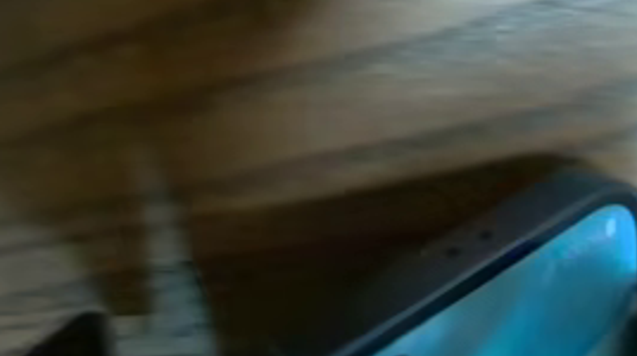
### Give the depth of the spot at pixel x=590, y=293 relative to the camera. Answer in metres.
0.090m or so.

### The spot at pixel x=238, y=221 is how far from the camera? Answer in metres.
Somewhere near 0.100m.

### Quick one: depth of the spot at pixel x=284, y=198? Answer in metres.
Around 0.098m.

### What's the camera depth reading for the spot at pixel x=371, y=172? Answer in metres.
Estimated at 0.096m.

